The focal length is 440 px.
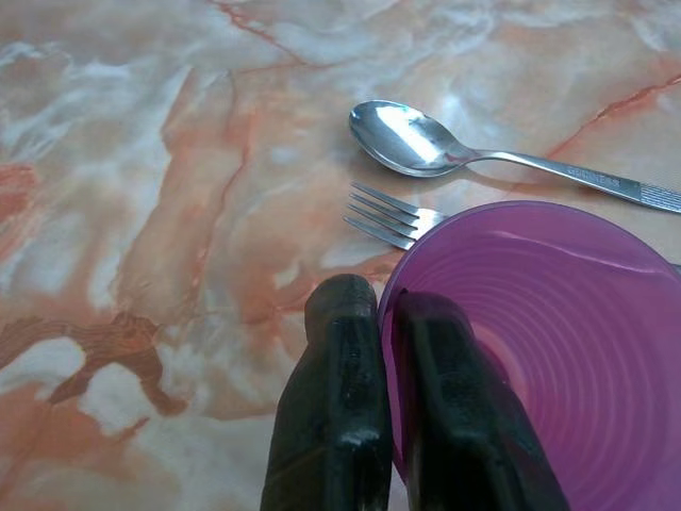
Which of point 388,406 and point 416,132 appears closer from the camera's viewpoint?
point 388,406

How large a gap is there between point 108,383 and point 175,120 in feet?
0.466

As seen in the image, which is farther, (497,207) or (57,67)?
(57,67)

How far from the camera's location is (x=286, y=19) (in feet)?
0.903

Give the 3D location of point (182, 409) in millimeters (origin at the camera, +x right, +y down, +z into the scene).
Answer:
(-62, 61, 167)

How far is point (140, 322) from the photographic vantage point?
0.605ft

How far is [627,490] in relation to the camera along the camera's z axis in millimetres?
100

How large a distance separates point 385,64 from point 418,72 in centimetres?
2.0

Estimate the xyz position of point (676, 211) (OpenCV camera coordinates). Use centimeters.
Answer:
(15.7, -1.9, 19.8)

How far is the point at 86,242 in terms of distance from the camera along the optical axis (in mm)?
204

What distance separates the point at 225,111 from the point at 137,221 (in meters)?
0.079

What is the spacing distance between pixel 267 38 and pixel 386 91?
8.7 cm

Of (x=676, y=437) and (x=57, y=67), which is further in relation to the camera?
(x=57, y=67)

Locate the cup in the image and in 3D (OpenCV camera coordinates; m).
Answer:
(532, 342), at (0.060, 0.028, 0.133)

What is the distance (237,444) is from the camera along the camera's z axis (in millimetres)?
161

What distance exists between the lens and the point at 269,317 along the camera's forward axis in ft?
0.599

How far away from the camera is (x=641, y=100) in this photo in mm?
233

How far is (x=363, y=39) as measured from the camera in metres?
0.264
